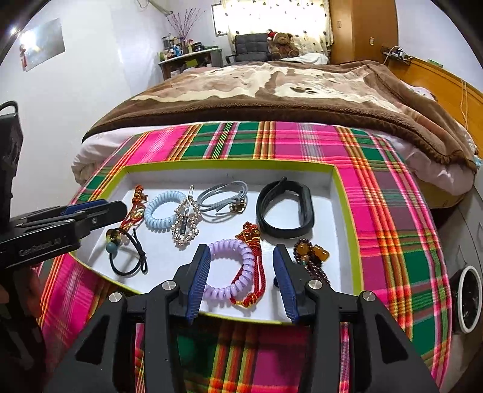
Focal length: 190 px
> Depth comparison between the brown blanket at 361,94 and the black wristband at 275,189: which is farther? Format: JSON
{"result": "brown blanket"}
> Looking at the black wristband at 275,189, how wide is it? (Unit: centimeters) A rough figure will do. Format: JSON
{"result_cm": 5}
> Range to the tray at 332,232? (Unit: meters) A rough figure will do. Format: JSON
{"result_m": 0.16}
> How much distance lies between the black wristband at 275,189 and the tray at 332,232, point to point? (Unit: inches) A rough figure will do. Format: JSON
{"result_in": 3}
